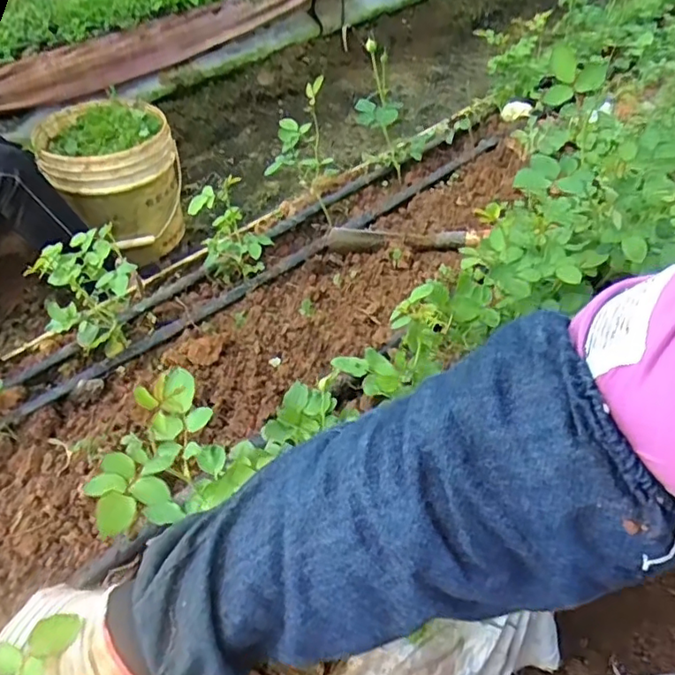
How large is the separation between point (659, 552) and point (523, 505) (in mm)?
51

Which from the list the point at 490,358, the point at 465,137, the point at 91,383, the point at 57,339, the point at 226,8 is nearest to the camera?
the point at 490,358

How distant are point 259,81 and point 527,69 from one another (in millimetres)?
1308

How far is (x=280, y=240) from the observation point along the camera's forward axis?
830mm

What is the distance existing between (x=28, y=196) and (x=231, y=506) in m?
1.069

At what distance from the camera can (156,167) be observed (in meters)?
1.307

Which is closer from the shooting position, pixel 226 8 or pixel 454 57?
pixel 226 8

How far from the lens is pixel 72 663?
1.108 feet

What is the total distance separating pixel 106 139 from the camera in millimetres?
1340

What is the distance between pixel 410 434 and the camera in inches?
10.26

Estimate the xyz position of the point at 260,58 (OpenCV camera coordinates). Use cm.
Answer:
(-27.3, -98.4, 206.4)

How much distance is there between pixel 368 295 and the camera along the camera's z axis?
68.4 cm

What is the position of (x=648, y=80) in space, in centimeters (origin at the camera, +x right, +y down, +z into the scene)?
(54.0, -44.5, 101.4)

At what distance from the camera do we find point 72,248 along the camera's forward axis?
65.2cm

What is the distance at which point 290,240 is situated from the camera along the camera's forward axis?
832 mm

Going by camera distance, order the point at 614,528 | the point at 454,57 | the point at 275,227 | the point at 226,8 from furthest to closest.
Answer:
1. the point at 454,57
2. the point at 226,8
3. the point at 275,227
4. the point at 614,528

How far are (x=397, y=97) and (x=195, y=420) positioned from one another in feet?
6.445

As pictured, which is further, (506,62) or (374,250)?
(506,62)

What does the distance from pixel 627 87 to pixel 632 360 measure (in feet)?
3.379

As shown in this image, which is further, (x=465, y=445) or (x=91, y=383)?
(x=91, y=383)

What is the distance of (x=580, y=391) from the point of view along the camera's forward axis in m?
0.224

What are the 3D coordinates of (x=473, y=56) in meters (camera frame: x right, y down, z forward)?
(0.539, -1.118, 2.323)

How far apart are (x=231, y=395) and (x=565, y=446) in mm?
423
